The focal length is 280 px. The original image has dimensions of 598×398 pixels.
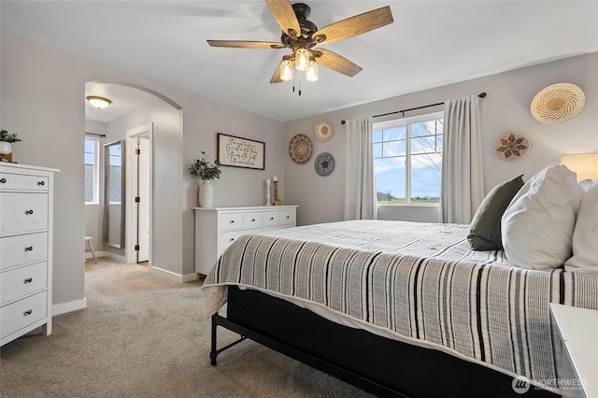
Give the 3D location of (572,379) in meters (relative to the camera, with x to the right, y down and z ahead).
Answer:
(0.68, 0.45, 0.68)

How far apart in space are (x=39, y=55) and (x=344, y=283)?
10.4 ft

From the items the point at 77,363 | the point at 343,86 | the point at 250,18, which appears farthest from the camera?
the point at 343,86

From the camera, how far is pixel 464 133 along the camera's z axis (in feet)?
10.2

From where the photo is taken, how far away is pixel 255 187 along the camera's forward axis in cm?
436

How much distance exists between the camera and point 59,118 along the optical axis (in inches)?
98.4

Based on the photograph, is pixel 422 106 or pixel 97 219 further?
pixel 97 219

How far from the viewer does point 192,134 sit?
11.6 ft

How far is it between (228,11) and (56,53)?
5.69 feet

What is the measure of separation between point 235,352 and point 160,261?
2392 millimetres

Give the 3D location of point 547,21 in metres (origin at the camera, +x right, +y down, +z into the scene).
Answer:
(1.88, -1.35, 2.09)

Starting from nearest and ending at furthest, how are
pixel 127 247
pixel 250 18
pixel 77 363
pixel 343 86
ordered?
pixel 77 363
pixel 250 18
pixel 343 86
pixel 127 247

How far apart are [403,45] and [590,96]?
1.81 metres

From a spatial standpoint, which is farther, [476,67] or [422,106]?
[422,106]

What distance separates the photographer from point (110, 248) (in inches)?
188

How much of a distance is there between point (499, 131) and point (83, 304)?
4.53 m

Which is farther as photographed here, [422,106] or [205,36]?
[422,106]

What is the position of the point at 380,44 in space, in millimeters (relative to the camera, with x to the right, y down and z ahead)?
(721, -1364, 2441)

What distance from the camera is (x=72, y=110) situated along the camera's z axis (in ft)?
8.47

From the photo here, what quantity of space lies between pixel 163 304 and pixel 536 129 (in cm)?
411

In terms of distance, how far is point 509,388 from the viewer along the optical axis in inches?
36.2

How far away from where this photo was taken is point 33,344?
1936 millimetres

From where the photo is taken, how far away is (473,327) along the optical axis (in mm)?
947
